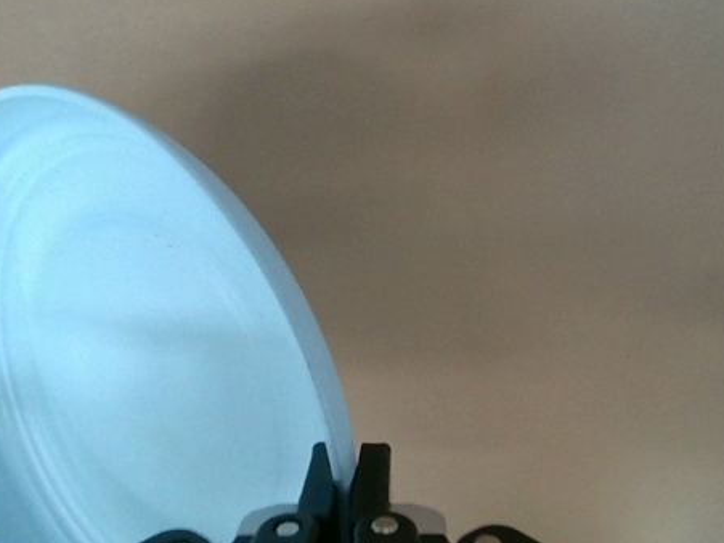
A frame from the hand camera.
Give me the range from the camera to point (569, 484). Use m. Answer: Around 0.530m.
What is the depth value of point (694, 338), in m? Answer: Roughly 0.438m.
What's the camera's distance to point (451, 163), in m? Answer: Somewhere near 0.428m.
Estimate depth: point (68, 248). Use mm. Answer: Looks like 203mm.
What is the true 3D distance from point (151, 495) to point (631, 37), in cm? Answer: Looks like 35.3cm.
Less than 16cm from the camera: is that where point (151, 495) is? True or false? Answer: false
